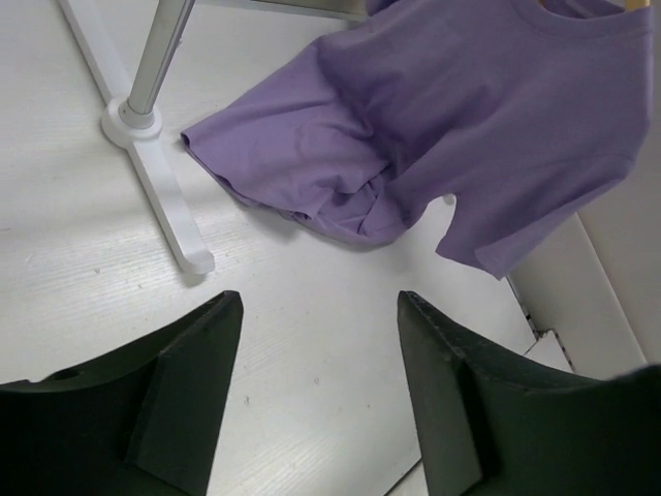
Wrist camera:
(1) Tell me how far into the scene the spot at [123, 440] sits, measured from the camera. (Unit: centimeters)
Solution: 6.7
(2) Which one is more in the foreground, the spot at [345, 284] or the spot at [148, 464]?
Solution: spot at [148, 464]
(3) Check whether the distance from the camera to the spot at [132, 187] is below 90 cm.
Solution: yes
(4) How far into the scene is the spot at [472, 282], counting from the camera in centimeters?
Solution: 71.8
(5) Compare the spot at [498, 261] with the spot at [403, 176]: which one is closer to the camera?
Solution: spot at [498, 261]
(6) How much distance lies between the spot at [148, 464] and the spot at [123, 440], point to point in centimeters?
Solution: 1.2
